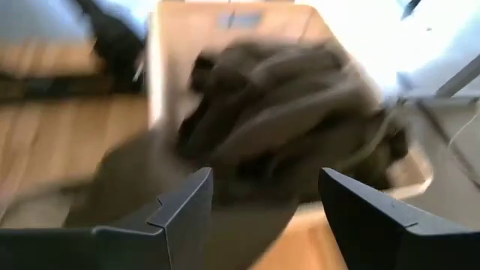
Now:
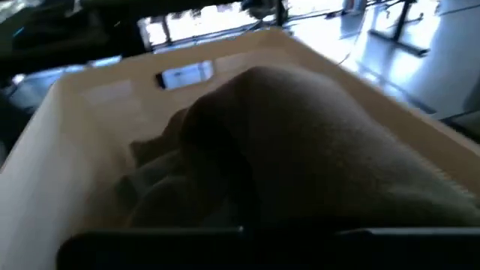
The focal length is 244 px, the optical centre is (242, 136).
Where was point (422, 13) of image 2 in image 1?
out of view
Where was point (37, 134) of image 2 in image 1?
[156, 47]
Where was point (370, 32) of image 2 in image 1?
out of view
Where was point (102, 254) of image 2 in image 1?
on the gripper
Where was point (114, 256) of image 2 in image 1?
on the gripper
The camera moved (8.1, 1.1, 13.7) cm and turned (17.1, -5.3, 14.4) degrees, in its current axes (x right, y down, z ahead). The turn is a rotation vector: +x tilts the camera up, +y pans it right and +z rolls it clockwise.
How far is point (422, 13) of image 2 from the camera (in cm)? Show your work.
In image 1: out of view, so can't triangulate
Depth ≈ 272.0 cm
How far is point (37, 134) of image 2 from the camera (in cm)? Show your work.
In image 1: (156, 47)
Lens distortion: small
Corrected for the turn = (156, 47) rotated by (-17.1, 5.3, -14.4) degrees = (175, 143)
Parallax in x = 175 − 37 = 138 px
Pixels from centre = 175 − 242 = -67 px
Depth = (focal length × move right − pixels from centre × move ahead) ÷ parallax = (244 × 8.1 − (-67) × 13.7) ÷ 138 = (1976.4 − (-917.9)) ÷ 138 = 2894.3 ÷ 138 = 21.0 cm
